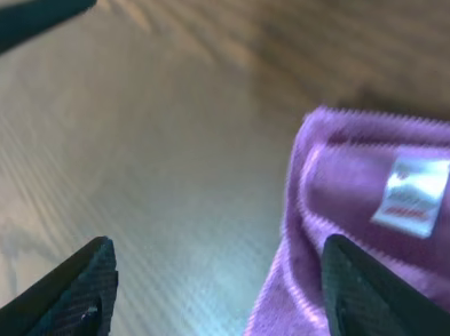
To set a sponge in the same half of the image as the white tag at pixel (407, 212), should the robot put it in the right or left half?
=> right
Which way should I slide the crop box to centre the white tag at pixel (407, 212), left or right?
=> right
